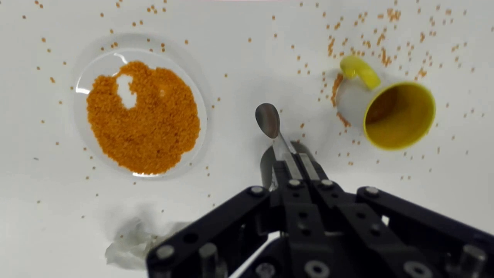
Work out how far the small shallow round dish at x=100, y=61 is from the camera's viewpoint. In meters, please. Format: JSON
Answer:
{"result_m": 0.352}
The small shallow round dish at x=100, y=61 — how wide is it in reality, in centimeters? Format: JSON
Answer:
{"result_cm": 18.5}
